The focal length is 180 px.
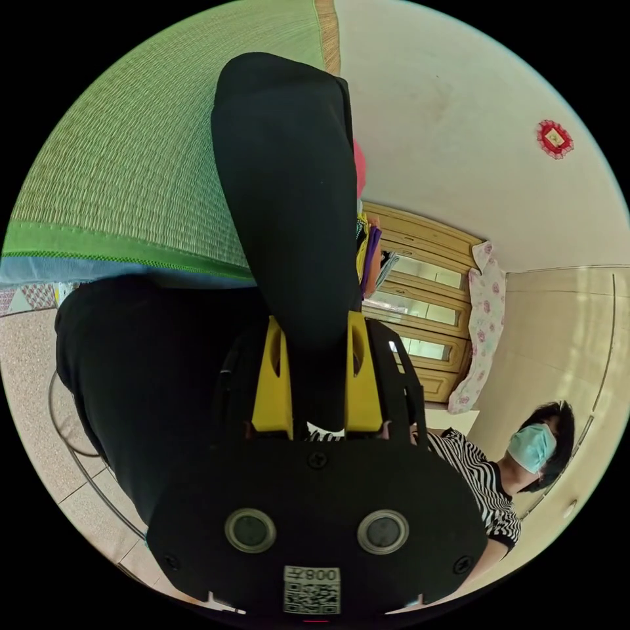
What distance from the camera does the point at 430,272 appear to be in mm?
1648

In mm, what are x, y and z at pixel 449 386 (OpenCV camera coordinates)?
(1551, 771, 1764)

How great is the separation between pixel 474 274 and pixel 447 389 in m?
1.34

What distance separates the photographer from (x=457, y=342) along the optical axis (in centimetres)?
172.3

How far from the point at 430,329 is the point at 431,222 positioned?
44.39 inches

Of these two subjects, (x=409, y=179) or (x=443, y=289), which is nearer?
(x=409, y=179)

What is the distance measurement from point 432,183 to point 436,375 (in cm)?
189.6

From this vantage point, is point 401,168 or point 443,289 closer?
point 401,168

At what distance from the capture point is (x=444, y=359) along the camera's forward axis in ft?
5.86

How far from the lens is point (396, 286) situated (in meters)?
1.69

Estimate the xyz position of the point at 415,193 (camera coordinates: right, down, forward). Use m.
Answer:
(0.864, -1.112, 1.257)

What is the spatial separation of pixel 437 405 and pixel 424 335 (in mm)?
902

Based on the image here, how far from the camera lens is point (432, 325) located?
1.73 metres

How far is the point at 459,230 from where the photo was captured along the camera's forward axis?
60.63 inches

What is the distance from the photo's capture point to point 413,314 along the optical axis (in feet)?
5.68

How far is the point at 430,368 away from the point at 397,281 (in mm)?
1032

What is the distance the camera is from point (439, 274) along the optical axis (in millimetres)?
1645

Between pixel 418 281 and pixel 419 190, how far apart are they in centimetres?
86.0

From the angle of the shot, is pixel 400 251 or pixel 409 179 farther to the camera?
pixel 400 251

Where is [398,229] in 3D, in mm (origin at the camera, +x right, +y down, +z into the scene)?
(787, -882, 1558)

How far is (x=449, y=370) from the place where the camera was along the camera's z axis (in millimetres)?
1757
